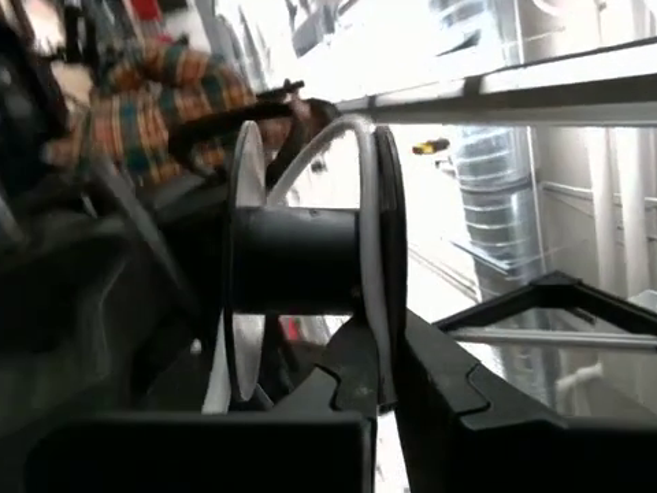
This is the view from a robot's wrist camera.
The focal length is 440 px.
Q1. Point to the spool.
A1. column 304, row 260

